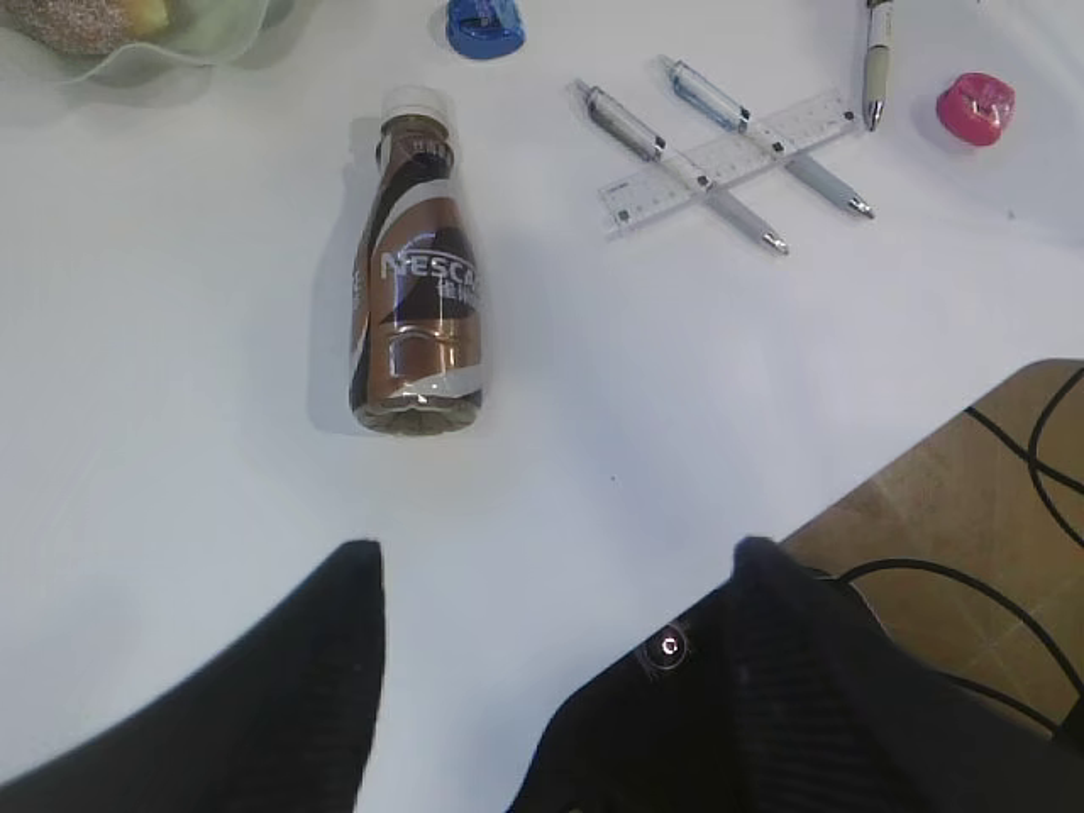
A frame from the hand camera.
If you tore the picture into two strips with a vertical tear separating the bottle at pixel [415, 385] from the ruler at pixel [641, 199], which strip would the ruler at pixel [641, 199] be on, the left or right strip? Answer in JSON.
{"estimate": "right"}
To pan the camera from the ruler at pixel [641, 199] toward the bottle at pixel [415, 385], which way should it turn, right or left? Answer in JSON.
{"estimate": "left"}
